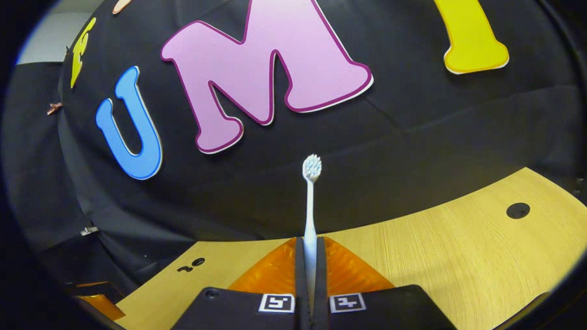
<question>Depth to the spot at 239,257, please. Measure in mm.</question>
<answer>Around 546 millimetres.</answer>
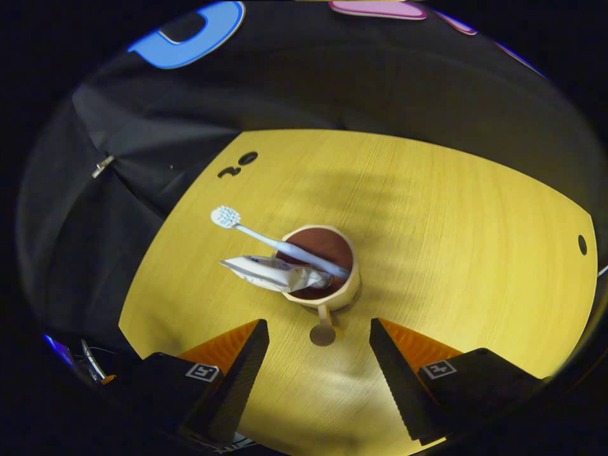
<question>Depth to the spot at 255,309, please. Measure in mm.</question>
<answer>Around 269 millimetres.</answer>
